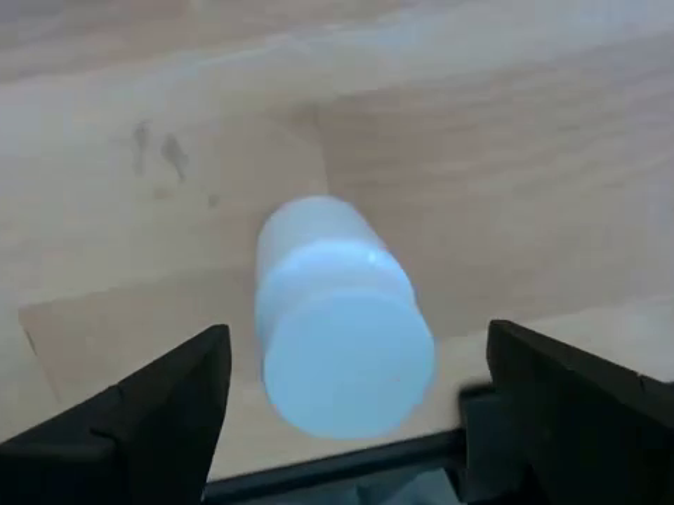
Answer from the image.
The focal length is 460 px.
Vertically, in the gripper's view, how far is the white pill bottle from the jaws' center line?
up: 13 millimetres
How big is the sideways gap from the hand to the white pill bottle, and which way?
left: 5 millimetres
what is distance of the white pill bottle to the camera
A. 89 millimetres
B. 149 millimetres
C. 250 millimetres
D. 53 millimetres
A
